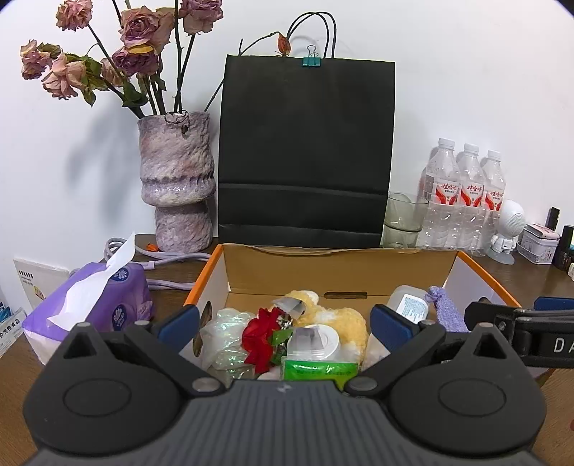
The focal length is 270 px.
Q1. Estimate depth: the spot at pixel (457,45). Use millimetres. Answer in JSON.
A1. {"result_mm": 340}

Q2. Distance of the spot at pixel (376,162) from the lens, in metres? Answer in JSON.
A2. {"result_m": 0.350}

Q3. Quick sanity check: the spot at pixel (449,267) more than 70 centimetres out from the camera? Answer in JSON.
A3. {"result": false}

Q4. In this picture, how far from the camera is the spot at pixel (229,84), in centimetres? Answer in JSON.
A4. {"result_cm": 32.8}

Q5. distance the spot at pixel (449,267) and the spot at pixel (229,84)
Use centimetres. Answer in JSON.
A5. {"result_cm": 40.4}

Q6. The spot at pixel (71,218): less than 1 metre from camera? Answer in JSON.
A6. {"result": true}

